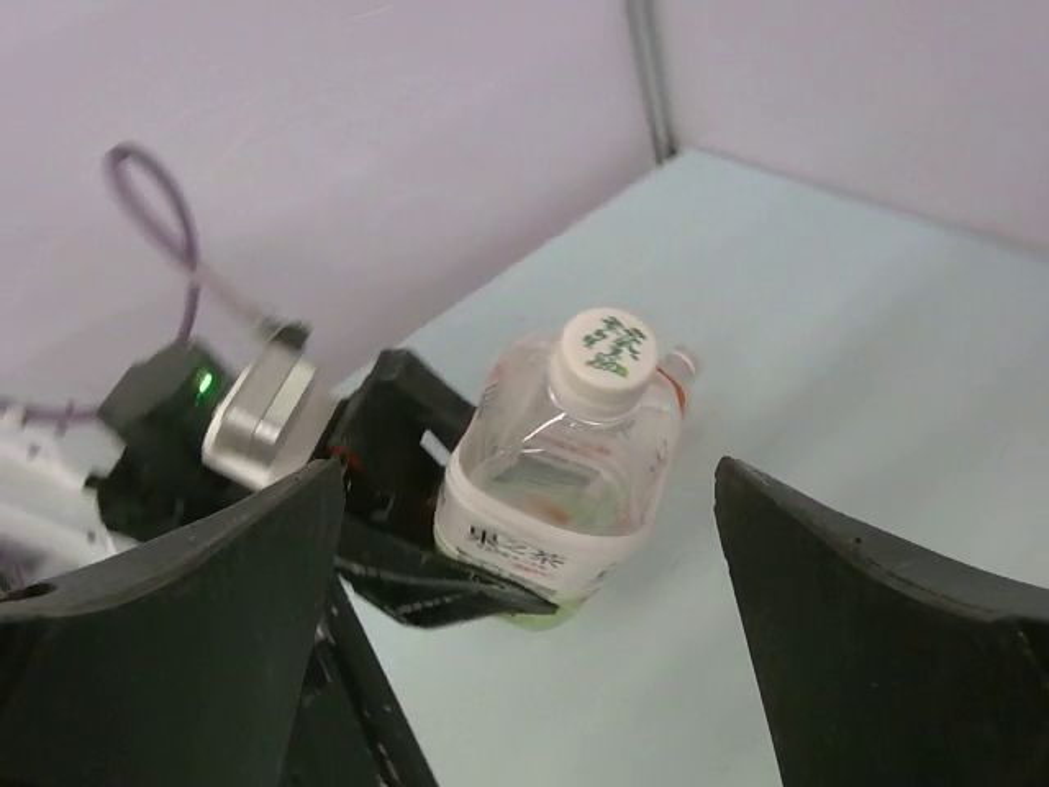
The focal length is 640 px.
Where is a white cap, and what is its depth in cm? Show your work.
Position in the image: (607, 356)
Opposite edges: (576, 417), (628, 313)
Apparent span = sqrt((628 - 576)**2 + (417 - 313)**2) = 116 px
Physical span ~ 3.6 cm
Distance = focal length * physical span / apparent span = 640 * 3.6 / 116 = 19.9 cm
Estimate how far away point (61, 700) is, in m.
0.061
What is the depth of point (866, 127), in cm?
68.6
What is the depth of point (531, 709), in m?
0.472
